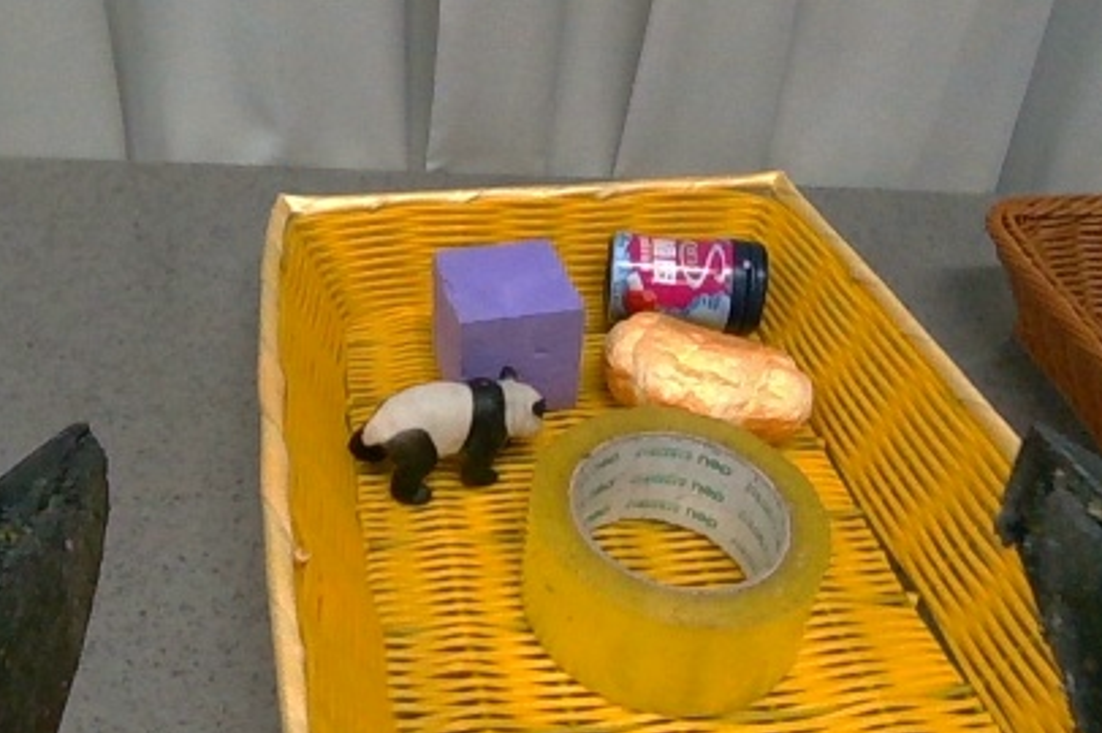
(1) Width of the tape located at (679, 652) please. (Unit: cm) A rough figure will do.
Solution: About 10 cm
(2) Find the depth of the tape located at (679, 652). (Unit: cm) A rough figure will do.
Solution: About 37 cm
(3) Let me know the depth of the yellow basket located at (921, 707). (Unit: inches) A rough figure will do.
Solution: About 15 in
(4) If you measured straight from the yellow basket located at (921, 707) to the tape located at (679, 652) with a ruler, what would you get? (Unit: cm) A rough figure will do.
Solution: About 10 cm
